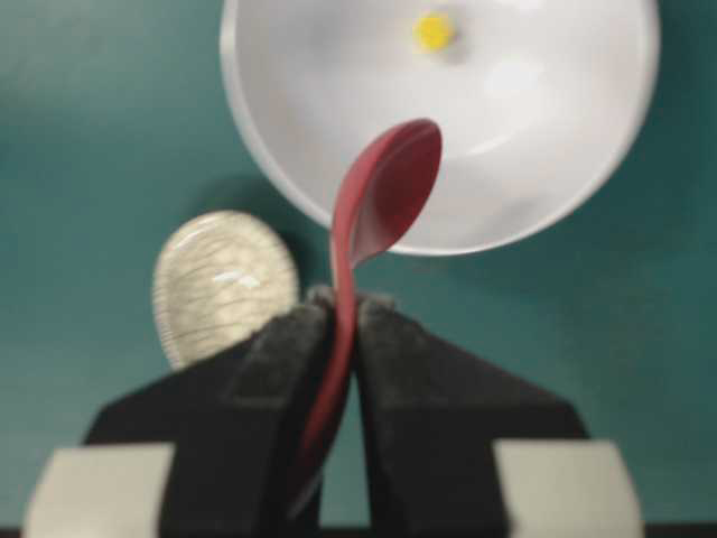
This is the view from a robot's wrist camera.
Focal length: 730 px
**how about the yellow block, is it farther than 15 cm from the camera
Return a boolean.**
true

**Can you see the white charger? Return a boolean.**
false

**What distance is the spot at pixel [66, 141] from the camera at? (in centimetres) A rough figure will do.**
35

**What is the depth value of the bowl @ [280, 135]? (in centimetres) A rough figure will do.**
28

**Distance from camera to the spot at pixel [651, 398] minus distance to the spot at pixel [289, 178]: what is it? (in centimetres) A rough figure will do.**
6

